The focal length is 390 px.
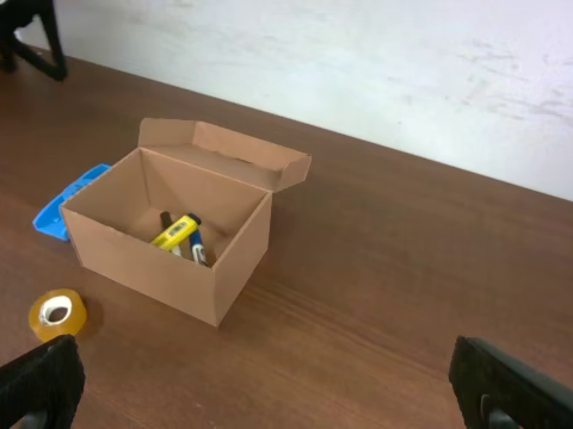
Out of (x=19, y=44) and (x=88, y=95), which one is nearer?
(x=19, y=44)

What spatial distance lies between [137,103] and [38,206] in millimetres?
330

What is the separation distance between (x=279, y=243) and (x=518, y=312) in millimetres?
307

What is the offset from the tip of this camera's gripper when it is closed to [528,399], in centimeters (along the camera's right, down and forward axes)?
(4.7, -0.1, -2.4)

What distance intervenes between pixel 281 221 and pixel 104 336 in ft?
0.898

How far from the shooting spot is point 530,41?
55.1 cm

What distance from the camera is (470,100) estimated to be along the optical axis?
24.77 inches

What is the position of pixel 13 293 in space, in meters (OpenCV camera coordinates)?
(-0.317, 0.092, 0.433)

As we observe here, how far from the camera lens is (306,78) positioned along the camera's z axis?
2.356 feet

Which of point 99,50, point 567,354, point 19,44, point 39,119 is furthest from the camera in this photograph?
point 99,50

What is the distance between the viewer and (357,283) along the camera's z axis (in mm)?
493

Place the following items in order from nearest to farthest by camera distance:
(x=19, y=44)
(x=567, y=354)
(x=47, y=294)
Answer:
(x=19, y=44) < (x=47, y=294) < (x=567, y=354)

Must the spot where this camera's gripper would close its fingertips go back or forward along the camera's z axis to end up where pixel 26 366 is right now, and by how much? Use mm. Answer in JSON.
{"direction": "back", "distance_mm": 23}

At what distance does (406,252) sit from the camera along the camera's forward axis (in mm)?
540

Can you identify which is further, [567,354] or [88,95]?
[88,95]

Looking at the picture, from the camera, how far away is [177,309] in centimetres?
43.8

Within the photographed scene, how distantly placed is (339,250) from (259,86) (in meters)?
0.407

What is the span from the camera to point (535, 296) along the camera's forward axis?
0.504 m

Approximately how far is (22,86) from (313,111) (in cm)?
62.2

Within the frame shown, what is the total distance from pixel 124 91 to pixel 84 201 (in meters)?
0.478

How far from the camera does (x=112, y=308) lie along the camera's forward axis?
1.421 ft

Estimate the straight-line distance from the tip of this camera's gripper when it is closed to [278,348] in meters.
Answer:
0.340

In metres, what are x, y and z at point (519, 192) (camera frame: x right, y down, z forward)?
(0.392, -0.037, 0.665)

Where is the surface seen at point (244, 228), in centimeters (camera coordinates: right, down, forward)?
(-4.5, 1.4, 40.6)

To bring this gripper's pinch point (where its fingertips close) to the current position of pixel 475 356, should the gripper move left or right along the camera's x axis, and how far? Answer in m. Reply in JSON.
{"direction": "right", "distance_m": 0.046}

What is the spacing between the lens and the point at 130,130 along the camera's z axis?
705mm
